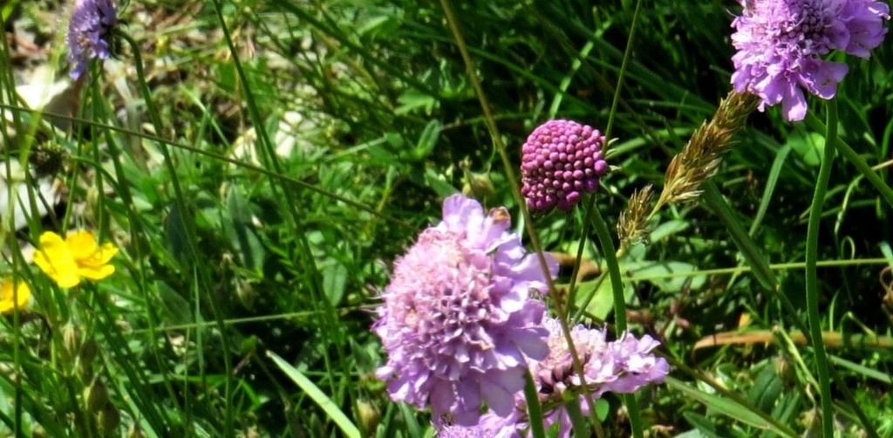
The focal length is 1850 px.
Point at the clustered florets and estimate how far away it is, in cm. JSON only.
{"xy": [461, 315], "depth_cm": 29.6}
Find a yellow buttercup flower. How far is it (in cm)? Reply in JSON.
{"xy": [74, 257], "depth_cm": 45.3}
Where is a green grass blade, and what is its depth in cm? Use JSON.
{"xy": [739, 236], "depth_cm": 36.4}
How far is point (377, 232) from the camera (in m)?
0.583
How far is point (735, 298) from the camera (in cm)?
54.6
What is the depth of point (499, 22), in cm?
59.2
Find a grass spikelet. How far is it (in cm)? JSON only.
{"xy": [705, 150], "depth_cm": 32.9}
